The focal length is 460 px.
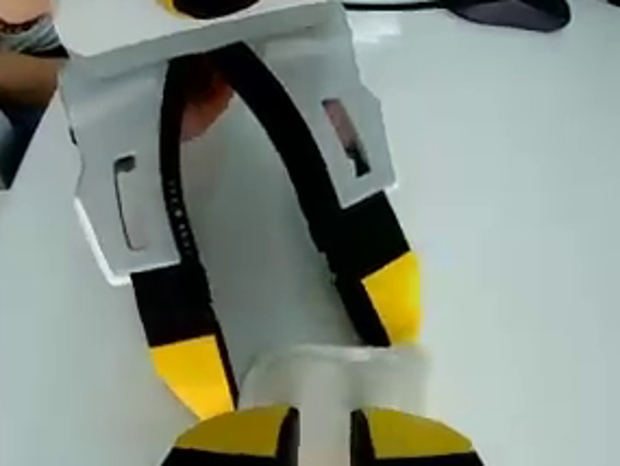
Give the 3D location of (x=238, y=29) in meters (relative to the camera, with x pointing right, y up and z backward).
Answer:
(-0.020, 0.056, -0.118)

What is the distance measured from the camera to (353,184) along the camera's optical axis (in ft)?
0.469

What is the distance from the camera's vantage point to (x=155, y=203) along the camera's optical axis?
0.127 m

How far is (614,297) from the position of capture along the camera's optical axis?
6.99 inches

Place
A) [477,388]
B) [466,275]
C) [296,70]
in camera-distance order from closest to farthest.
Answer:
[296,70]
[477,388]
[466,275]

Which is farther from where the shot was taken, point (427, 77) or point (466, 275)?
point (427, 77)

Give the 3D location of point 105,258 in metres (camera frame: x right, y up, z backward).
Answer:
(-0.059, -0.008, -0.124)

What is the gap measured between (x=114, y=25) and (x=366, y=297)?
0.109m

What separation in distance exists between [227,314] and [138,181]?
0.226ft

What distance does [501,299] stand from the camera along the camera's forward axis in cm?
17.8

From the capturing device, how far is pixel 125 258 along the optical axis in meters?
0.125

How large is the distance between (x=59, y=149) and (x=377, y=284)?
0.569 ft

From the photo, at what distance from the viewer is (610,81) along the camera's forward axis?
247 mm

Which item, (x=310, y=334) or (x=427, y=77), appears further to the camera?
(x=427, y=77)

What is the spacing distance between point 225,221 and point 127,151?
7.3 centimetres

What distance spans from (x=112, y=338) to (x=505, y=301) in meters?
0.160

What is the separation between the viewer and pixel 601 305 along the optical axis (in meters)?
0.176

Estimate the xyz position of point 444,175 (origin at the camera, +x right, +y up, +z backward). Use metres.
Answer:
(0.063, 0.026, -0.206)

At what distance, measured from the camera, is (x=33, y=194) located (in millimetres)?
196

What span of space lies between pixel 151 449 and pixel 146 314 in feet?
0.197

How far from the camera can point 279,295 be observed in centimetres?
17.8

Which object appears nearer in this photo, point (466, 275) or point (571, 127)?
point (466, 275)

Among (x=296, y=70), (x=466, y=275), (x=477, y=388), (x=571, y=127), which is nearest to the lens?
(x=296, y=70)
